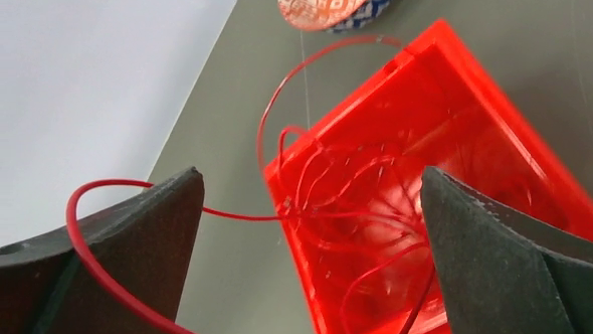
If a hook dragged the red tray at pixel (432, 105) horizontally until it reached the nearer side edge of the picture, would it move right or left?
right

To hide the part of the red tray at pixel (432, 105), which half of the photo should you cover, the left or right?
right

